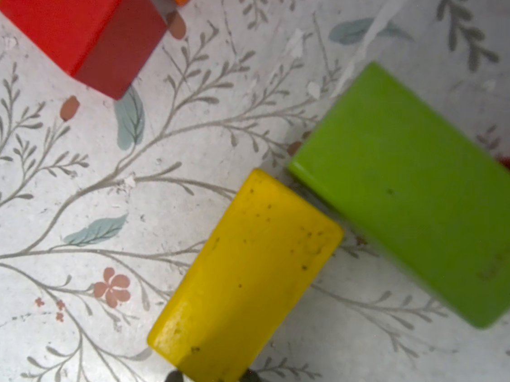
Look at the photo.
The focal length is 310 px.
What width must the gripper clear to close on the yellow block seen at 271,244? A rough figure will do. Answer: 28mm
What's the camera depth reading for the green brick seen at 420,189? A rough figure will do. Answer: 72mm
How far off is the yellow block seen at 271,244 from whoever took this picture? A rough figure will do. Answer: 80mm
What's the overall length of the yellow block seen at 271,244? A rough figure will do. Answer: 55mm
